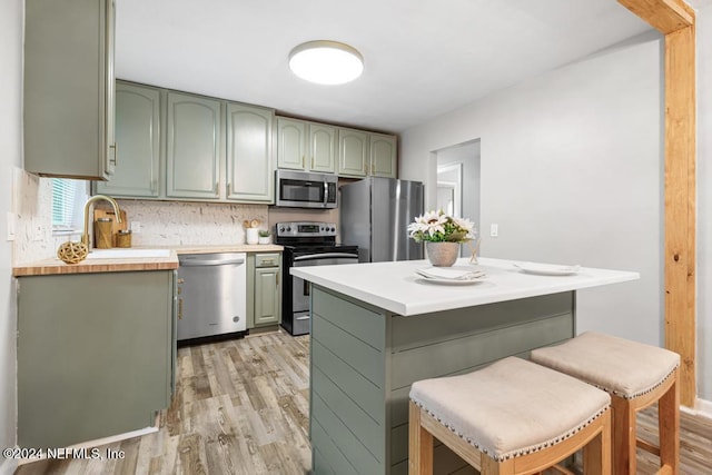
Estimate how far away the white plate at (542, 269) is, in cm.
152.0
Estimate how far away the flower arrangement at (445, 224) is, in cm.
153.3
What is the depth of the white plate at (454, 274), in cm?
127.3
